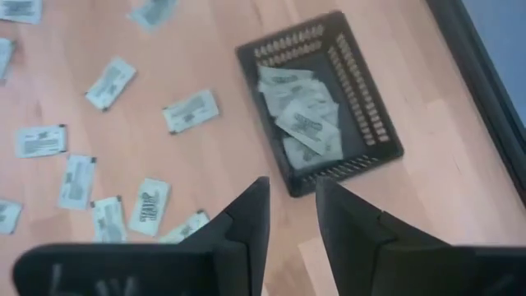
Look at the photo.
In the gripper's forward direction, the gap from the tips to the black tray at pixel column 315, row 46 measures 0.22m.
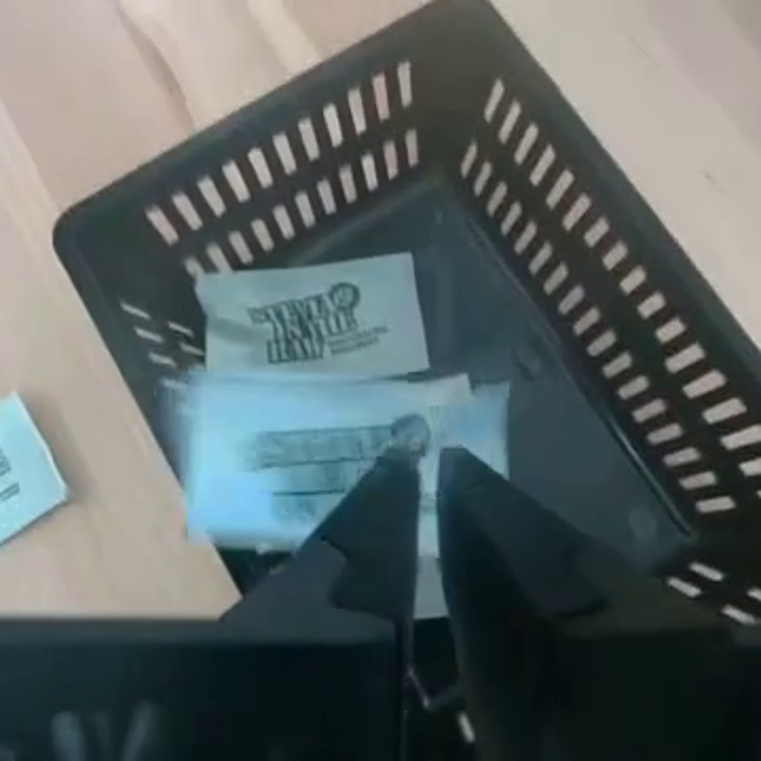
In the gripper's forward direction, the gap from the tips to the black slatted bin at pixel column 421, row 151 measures 0.11m.
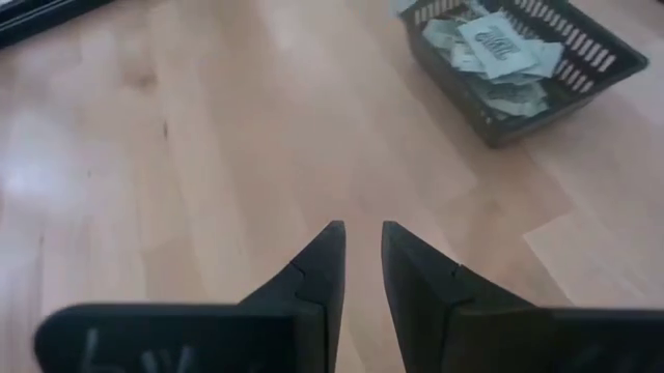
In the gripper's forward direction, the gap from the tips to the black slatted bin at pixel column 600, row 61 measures 0.17m.
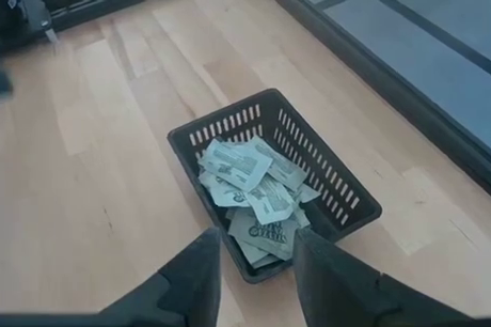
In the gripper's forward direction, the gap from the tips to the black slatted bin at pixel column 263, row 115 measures 0.25m.
